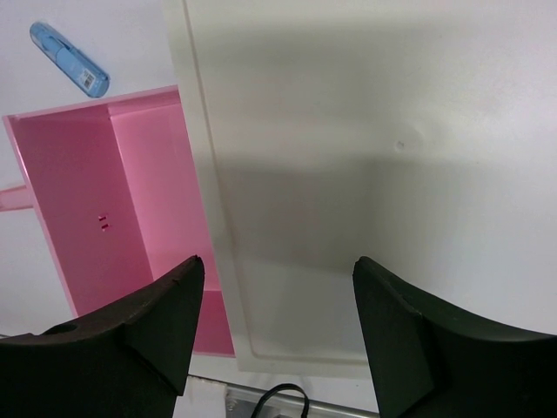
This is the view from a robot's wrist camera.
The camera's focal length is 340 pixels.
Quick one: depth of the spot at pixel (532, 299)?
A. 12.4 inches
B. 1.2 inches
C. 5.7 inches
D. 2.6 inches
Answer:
C. 5.7 inches
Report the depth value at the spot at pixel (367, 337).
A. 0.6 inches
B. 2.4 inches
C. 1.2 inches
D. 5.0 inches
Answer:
D. 5.0 inches
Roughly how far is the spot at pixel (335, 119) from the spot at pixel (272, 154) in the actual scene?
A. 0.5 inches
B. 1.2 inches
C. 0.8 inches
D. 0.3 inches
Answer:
B. 1.2 inches
